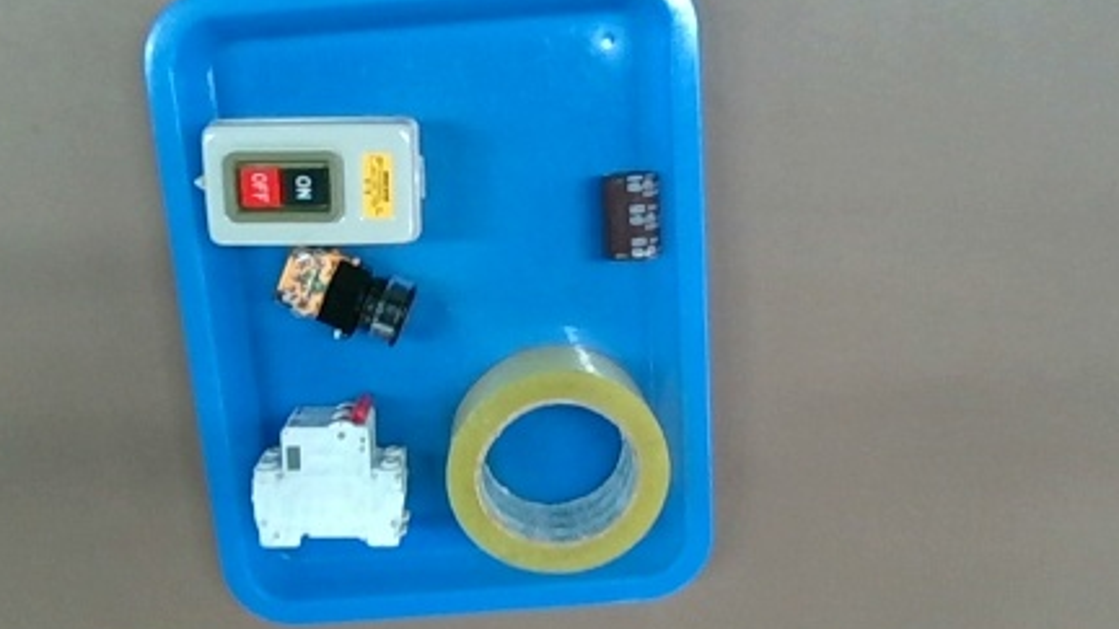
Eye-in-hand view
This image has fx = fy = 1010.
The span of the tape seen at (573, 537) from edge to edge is 11 cm.
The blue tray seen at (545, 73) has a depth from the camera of 50 cm.
